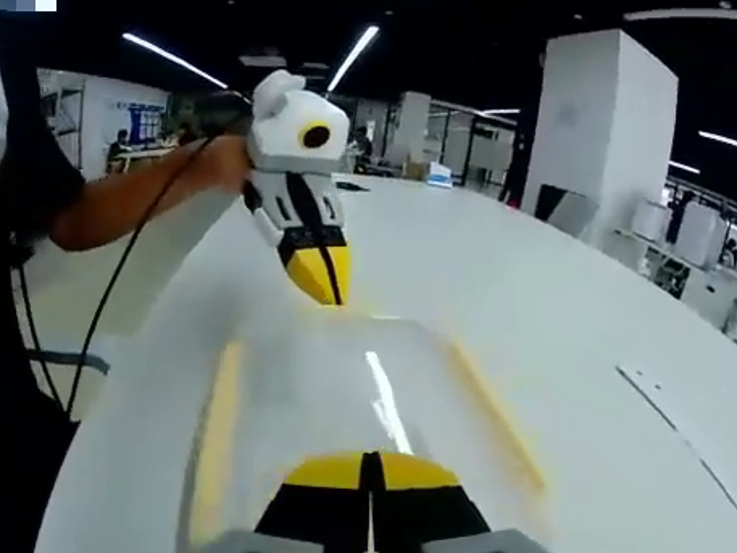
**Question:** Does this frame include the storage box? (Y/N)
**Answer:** Y

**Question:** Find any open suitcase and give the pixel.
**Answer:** No open suitcase in view

